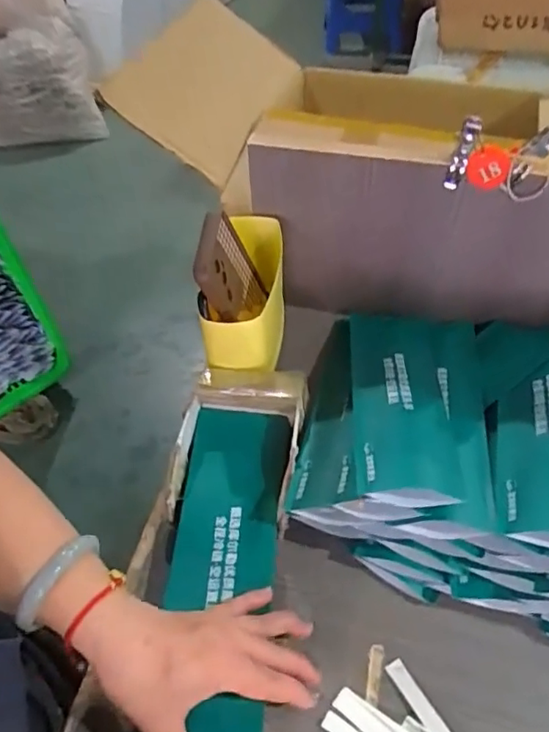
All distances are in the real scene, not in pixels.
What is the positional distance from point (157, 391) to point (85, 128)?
4.498ft

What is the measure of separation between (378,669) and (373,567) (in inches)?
2.80

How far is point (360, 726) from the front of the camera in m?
0.399

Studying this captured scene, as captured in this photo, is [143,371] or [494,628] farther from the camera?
[143,371]

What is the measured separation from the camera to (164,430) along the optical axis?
140.6 cm

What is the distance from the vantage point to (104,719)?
0.410 m

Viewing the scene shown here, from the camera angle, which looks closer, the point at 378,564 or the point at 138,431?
the point at 378,564

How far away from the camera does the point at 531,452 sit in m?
0.444

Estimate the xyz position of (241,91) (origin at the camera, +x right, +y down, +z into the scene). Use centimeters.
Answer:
(-5.8, -48.8, 100.8)

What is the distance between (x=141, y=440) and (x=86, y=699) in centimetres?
97.3

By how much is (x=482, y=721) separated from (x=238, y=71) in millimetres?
942

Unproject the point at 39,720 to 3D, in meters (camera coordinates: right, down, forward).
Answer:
(-0.162, 0.244, 0.393)

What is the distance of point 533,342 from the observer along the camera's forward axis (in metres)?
0.574

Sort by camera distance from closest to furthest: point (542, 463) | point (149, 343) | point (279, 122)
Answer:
point (542, 463) < point (279, 122) < point (149, 343)

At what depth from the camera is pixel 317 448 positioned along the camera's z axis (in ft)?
1.597

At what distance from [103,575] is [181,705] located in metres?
0.093

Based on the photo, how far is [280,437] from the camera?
0.525 m

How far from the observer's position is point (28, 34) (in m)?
2.023

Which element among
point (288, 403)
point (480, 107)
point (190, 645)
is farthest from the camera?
point (480, 107)

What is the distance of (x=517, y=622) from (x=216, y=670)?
236 mm

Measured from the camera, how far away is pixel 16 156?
2249 millimetres

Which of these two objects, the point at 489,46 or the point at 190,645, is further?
the point at 489,46

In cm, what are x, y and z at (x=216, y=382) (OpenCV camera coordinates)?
(-5.4, 1.6, 52.4)
